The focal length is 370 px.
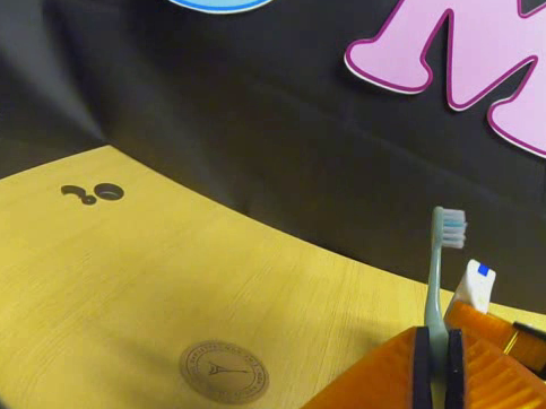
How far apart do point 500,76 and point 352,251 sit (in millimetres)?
412

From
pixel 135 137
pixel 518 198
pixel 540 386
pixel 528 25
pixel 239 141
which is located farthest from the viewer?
pixel 135 137

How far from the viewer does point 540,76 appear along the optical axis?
0.352 metres

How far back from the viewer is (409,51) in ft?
1.319

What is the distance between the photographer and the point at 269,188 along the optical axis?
0.619 metres

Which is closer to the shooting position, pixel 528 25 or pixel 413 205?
pixel 528 25

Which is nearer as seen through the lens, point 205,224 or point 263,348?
point 263,348

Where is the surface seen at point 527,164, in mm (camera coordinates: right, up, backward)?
(361, 64, -422)

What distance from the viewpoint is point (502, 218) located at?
482mm

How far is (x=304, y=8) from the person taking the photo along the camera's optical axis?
42.2 centimetres

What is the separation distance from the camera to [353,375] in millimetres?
104

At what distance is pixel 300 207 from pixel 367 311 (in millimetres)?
222

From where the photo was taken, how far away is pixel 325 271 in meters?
0.594

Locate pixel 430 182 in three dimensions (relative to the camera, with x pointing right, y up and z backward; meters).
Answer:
(0.231, 0.036, -0.496)

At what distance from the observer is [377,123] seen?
18.75 inches

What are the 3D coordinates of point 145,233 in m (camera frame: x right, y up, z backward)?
(-0.206, -0.052, -0.544)

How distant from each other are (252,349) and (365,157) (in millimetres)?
338

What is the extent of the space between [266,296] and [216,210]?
0.777 feet

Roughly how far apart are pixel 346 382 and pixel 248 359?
1.053 feet

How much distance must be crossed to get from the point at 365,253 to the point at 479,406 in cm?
55.7

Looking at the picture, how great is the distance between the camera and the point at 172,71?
21.89 inches

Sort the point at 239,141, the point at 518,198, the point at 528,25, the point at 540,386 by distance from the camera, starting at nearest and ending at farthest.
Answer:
the point at 540,386 < the point at 528,25 < the point at 518,198 < the point at 239,141

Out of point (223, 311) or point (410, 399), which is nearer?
point (410, 399)
